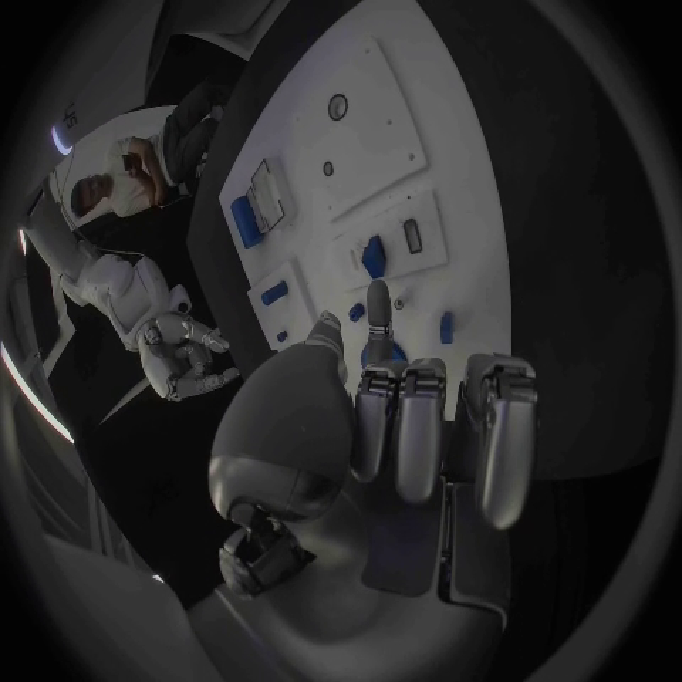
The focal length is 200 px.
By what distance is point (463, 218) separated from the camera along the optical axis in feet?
0.417

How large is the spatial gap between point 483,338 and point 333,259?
0.171m

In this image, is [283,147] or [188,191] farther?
[188,191]

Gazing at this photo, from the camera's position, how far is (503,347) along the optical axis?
147mm

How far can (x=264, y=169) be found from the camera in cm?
18.6

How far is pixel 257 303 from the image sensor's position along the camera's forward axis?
12.55 inches

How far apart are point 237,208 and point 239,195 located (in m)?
0.053

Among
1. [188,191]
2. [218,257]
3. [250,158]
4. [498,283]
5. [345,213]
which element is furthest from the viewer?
[188,191]

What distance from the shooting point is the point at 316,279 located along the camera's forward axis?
0.794 feet

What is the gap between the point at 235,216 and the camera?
0.758 ft

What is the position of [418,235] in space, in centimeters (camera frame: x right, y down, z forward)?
(6.4, -7.3, 14.7)

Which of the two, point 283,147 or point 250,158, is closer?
point 283,147

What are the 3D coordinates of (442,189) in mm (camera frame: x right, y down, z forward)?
(82, -100, 127)

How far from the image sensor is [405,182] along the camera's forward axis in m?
0.140

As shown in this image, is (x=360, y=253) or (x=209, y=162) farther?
(x=209, y=162)

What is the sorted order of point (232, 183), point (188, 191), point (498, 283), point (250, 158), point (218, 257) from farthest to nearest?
1. point (188, 191)
2. point (218, 257)
3. point (232, 183)
4. point (250, 158)
5. point (498, 283)

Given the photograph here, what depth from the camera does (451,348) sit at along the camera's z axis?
18.0 cm

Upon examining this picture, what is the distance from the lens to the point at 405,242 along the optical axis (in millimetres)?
157

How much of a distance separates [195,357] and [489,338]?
0.425 m

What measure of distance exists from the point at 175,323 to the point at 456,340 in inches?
15.85

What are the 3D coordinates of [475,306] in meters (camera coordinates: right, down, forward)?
(0.121, -0.026, 0.150)

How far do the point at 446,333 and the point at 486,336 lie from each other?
0.048m

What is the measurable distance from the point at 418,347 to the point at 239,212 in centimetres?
27.5
